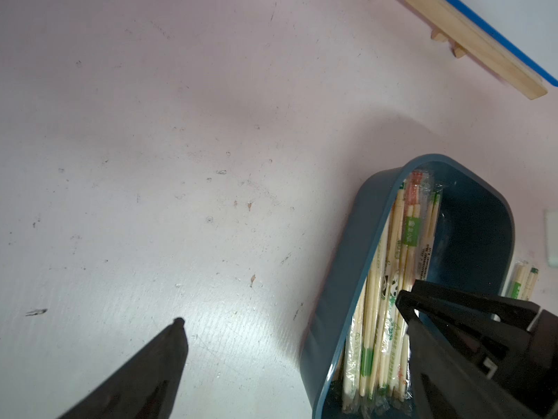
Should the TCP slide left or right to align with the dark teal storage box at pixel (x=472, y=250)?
right
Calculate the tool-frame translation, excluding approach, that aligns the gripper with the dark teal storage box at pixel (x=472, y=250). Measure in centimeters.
20.0 right and 7.1 down
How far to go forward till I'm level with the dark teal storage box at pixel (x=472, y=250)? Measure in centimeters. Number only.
14.9
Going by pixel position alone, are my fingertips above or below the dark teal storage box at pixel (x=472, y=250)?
below
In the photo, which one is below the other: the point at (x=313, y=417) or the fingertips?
the point at (x=313, y=417)
